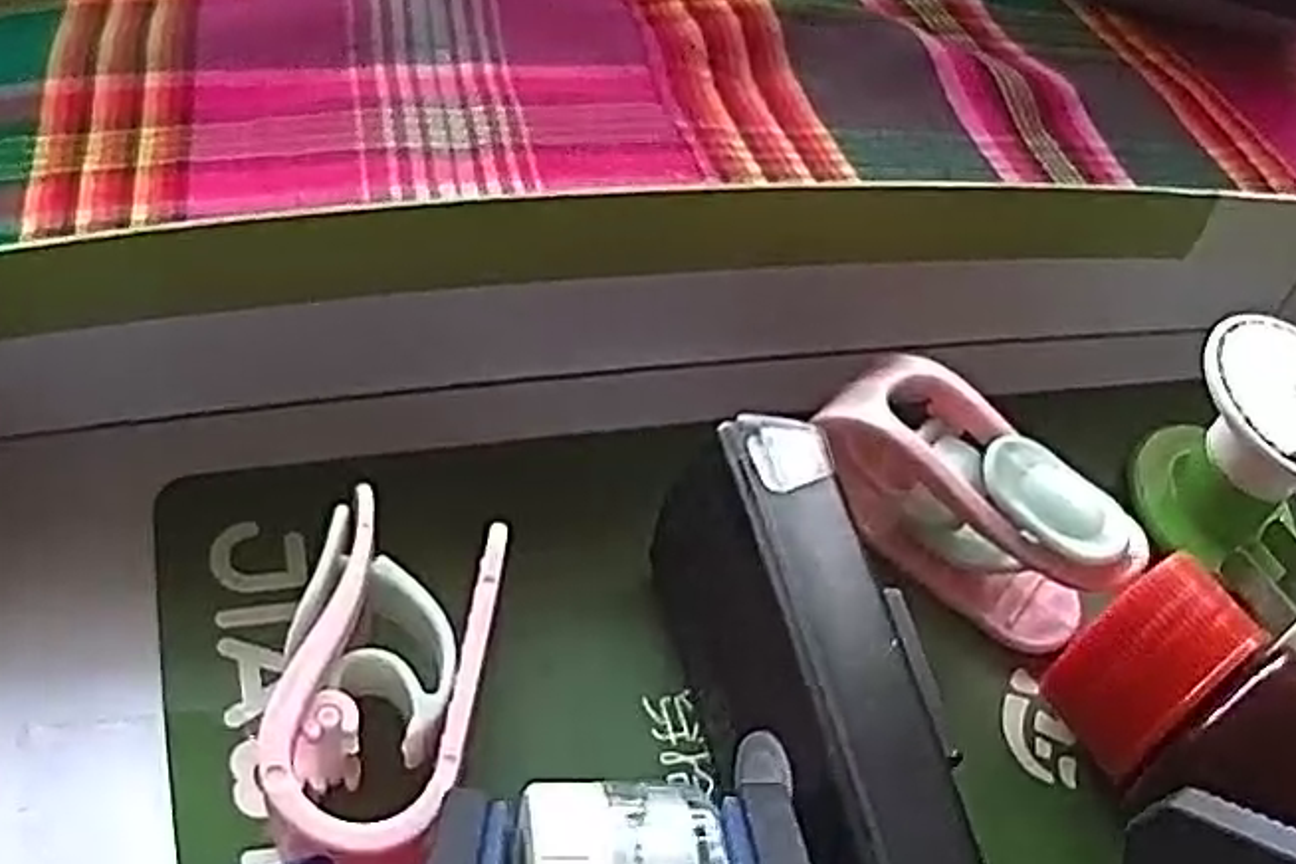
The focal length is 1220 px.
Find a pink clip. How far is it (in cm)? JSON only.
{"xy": [389, 692], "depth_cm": 13.6}
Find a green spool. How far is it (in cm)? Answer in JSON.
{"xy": [1271, 444], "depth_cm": 15.6}
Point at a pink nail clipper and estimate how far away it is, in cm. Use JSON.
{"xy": [973, 494], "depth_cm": 15.6}
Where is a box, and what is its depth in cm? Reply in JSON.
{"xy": [528, 276], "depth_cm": 16.6}
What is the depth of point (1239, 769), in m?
0.128
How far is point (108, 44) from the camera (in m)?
0.230
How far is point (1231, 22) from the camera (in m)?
0.319
